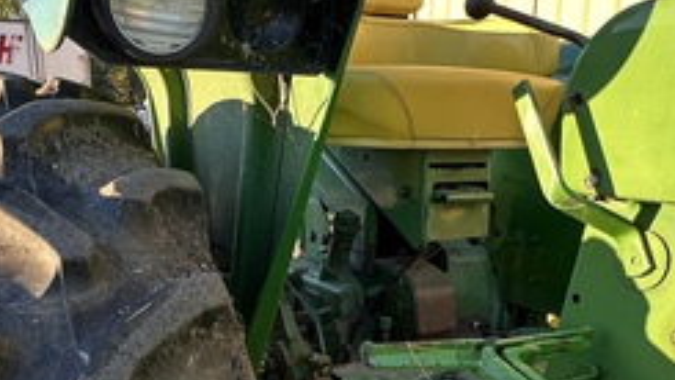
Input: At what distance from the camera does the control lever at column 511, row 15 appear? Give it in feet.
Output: 5.5 ft.
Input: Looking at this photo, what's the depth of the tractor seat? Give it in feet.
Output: 5.9 ft.
